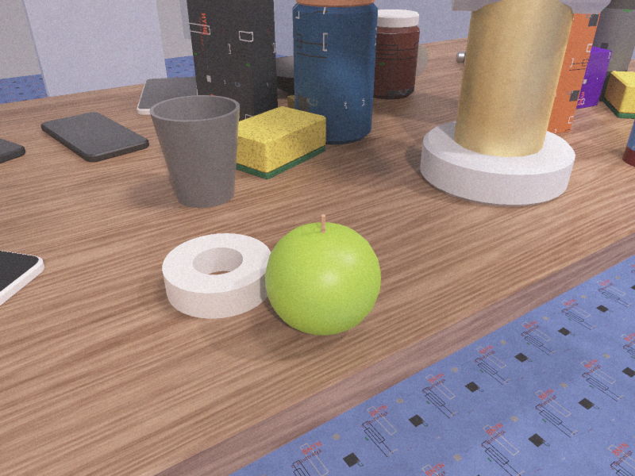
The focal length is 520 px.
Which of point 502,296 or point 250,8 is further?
point 250,8

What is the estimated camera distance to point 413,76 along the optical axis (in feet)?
2.320

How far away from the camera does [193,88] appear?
0.729 metres

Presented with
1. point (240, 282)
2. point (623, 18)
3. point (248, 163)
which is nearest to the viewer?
point (240, 282)

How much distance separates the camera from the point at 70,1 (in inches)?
87.99

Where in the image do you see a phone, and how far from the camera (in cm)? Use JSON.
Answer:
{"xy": [94, 136], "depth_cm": 56.0}

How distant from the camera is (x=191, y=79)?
2.531ft

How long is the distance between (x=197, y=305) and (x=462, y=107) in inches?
11.34

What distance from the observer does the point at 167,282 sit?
31.6cm

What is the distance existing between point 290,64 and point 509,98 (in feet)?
1.483

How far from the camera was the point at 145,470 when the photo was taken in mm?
225

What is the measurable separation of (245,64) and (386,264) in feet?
1.013

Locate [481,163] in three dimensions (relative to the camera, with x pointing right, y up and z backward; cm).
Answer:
(13.5, 6.2, -42.9)

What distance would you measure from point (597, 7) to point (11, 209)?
1.602 feet

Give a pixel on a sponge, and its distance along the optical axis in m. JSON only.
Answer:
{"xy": [279, 141], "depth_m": 0.479}

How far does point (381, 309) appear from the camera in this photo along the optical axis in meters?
0.320

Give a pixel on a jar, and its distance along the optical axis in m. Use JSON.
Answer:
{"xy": [396, 53], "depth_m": 0.674}

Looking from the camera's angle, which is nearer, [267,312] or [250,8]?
[267,312]

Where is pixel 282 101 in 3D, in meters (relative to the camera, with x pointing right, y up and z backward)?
(-0.048, 0.186, -0.705)

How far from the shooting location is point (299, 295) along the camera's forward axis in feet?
0.875
